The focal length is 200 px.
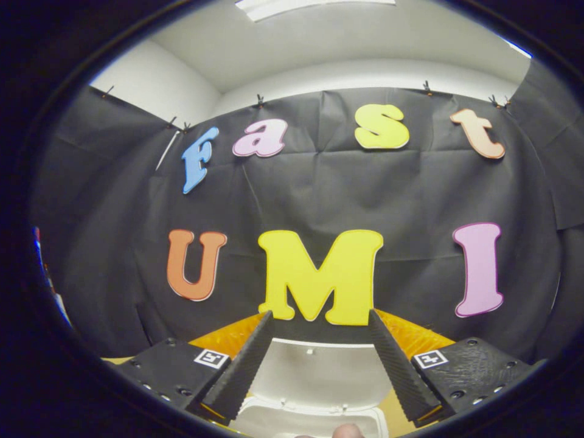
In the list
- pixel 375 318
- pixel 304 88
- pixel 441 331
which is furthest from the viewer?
pixel 304 88

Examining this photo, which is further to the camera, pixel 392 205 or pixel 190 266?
pixel 190 266

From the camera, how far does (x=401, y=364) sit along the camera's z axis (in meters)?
0.057

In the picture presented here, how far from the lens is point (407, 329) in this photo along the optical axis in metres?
0.092

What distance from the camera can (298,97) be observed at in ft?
2.359

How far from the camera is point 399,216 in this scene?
457 millimetres

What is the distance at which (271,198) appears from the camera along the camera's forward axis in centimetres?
60.3

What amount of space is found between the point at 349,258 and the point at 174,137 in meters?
1.276

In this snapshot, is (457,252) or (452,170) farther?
(452,170)

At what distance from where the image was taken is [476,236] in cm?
33.7

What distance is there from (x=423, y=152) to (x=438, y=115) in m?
0.230

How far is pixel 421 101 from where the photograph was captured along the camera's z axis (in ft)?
1.641

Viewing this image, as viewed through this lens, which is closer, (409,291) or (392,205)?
(409,291)

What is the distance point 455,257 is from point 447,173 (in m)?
0.282

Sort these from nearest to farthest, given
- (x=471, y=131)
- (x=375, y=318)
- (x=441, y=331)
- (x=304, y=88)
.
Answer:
(x=375, y=318) < (x=441, y=331) < (x=471, y=131) < (x=304, y=88)

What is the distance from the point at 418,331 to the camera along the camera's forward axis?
0.280 feet

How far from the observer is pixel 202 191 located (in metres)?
0.731

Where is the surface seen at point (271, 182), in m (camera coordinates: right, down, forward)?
(-0.068, -0.132, 0.616)

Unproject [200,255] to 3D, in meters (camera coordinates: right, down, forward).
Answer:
(-0.338, 0.145, 0.641)

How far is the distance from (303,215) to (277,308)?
313 mm

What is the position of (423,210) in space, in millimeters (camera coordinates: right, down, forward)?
(349, -29, 437)

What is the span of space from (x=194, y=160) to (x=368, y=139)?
2.544ft

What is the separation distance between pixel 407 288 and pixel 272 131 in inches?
30.00
